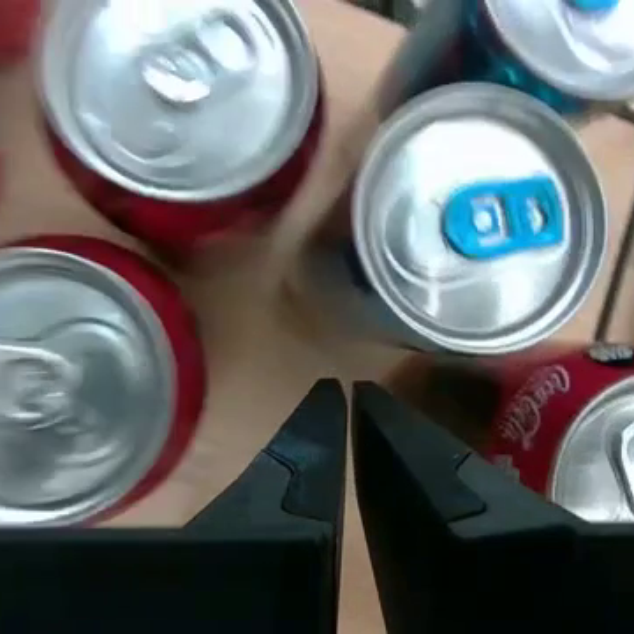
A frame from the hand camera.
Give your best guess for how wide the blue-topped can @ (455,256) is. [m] Looks like 0.051 meters.
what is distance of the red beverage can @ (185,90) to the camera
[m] It's about 0.115 meters away.
